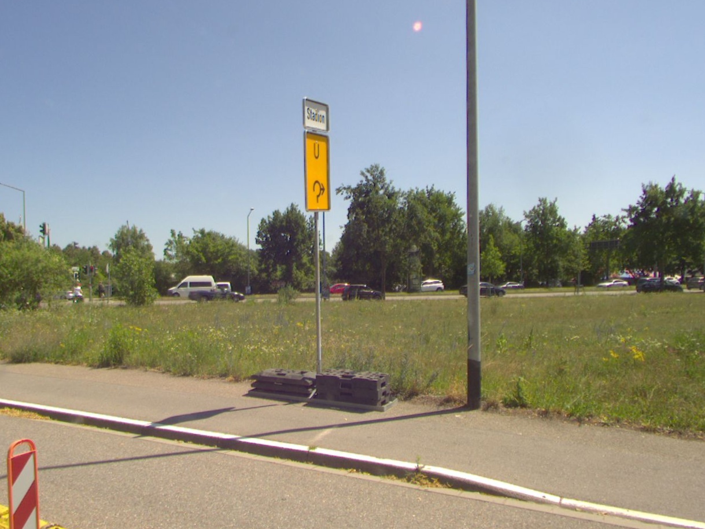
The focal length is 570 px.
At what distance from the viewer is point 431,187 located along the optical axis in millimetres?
76036

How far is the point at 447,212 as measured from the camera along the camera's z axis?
243ft

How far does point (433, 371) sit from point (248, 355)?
296 centimetres

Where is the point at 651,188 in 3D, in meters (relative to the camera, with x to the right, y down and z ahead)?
(28.91, -7.06, 60.00)

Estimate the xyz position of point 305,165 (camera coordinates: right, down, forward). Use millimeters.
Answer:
(-557, -1108, 6621)

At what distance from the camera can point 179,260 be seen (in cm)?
6778

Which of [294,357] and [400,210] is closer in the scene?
[294,357]

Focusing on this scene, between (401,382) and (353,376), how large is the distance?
73cm

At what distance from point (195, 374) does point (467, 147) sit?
16.6ft

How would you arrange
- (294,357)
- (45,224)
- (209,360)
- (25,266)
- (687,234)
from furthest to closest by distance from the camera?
(687,234) > (45,224) > (25,266) > (294,357) > (209,360)

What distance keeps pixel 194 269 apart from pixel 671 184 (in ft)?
163

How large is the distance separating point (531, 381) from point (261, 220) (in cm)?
6401

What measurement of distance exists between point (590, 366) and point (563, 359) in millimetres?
1702

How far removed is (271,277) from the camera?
245 feet

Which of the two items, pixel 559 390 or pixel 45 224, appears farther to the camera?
pixel 45 224

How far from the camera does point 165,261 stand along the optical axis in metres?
68.8

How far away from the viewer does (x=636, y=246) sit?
5775 centimetres

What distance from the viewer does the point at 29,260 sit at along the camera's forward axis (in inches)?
952

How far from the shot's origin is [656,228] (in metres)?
57.7

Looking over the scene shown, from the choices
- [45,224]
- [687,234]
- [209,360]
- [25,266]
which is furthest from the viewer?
[687,234]

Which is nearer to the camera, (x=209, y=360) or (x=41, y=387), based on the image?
(x=41, y=387)

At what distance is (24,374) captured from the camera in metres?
8.76

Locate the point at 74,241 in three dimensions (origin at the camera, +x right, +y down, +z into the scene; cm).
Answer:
(-2905, -236, 5655)
